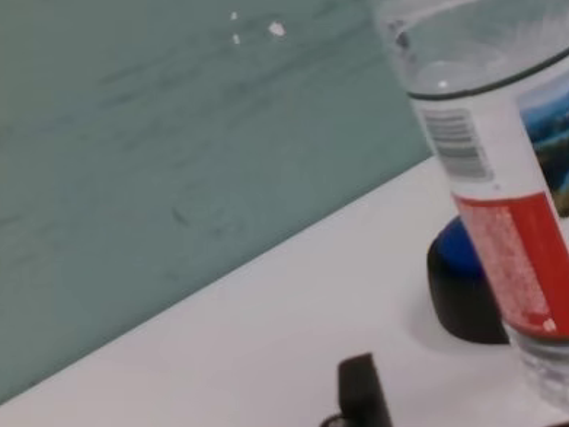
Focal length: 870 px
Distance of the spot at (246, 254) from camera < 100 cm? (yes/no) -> Yes
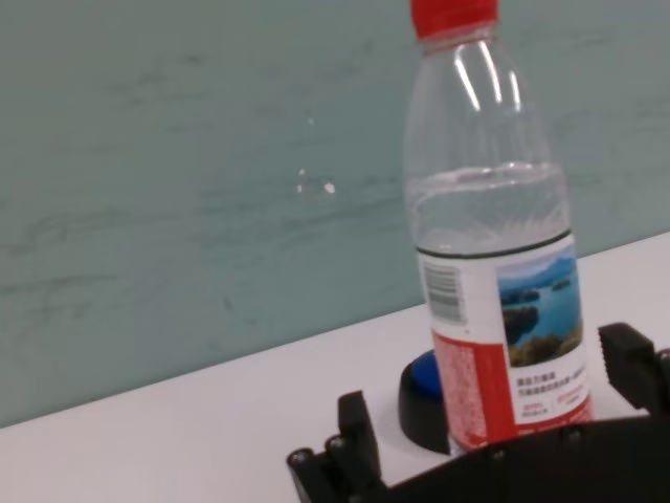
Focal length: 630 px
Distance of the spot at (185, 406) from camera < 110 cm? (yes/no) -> Yes
